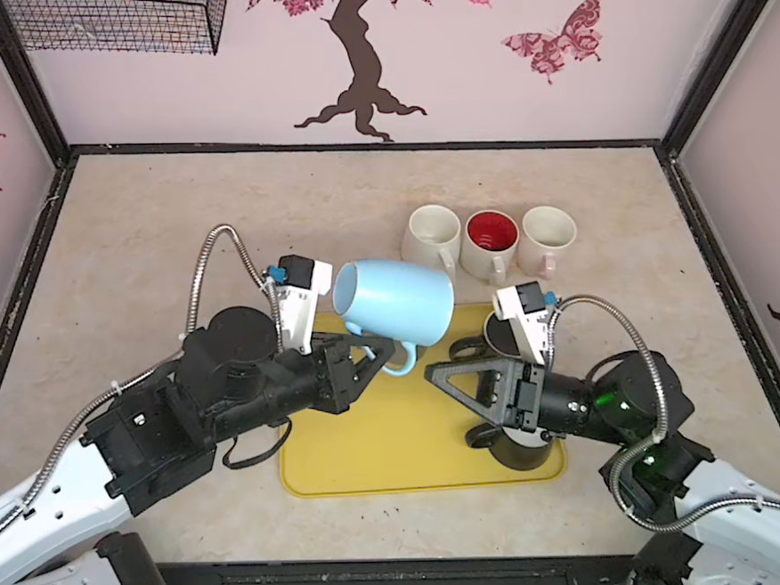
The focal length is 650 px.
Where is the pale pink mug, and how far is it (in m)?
(548, 232), 1.015 m
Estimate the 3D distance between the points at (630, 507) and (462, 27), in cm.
77.3
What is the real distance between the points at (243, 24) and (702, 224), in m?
0.897
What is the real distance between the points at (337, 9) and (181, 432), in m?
0.764
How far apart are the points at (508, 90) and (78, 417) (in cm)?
94.0
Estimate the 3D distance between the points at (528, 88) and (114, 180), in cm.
78.5
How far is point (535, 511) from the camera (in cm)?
82.8
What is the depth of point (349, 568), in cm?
78.5
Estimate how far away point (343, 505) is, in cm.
82.9
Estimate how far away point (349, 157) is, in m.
1.235
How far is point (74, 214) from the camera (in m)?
1.145
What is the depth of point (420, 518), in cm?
82.1
